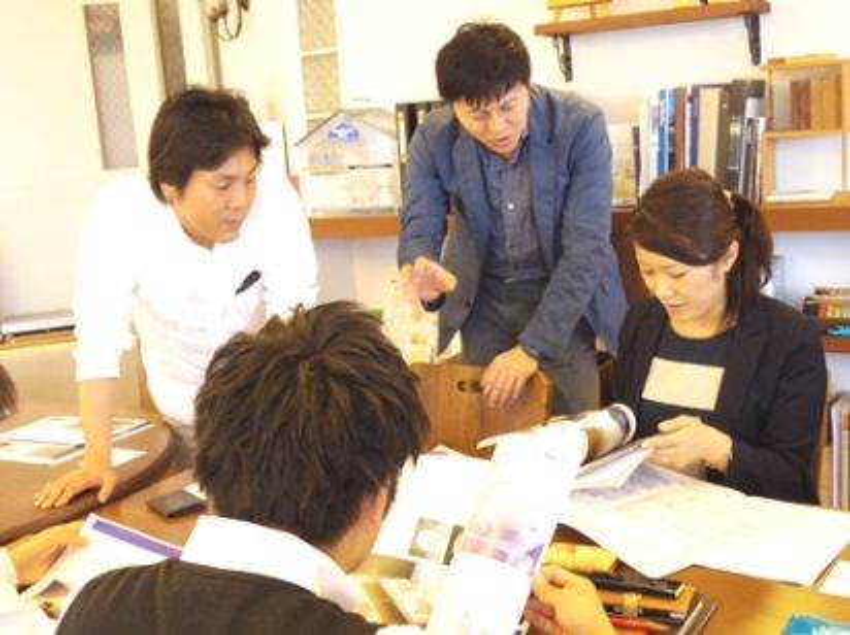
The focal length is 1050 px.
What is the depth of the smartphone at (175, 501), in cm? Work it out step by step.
Opposite edges: (152, 511), (200, 497)
Actual size across the view: about 8.7 cm
Size in pixels = sqrt((200 - 152)^2 + (511 - 497)^2) = 50 px
Depth = focal length * actual size / size in pixels = 1050 * 8.7 / 50 = 182.7 cm
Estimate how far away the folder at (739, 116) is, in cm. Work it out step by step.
Opposite edges: (748, 78), (741, 192)
Actual size across the view: about 30.4 cm
Size in pixels = sqrt((748 - 741)^2 + (192 - 78)^2) = 114 px
Depth = focal length * actual size / size in pixels = 1050 * 30.4 / 114 = 280.0 cm
